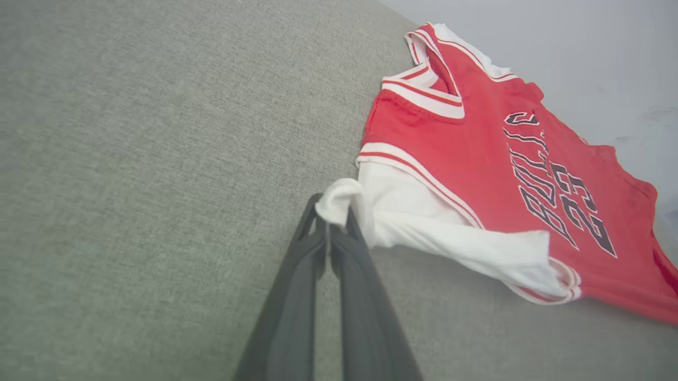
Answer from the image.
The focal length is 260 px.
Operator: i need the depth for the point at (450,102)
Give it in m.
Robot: about 0.244 m
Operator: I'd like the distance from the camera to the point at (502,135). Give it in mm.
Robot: about 267 mm
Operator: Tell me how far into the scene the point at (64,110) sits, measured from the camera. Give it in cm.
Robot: about 12.5 cm
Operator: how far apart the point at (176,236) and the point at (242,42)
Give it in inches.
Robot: about 5.8 in
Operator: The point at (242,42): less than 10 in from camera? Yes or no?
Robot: yes
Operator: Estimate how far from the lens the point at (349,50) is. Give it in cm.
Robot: about 24.0 cm
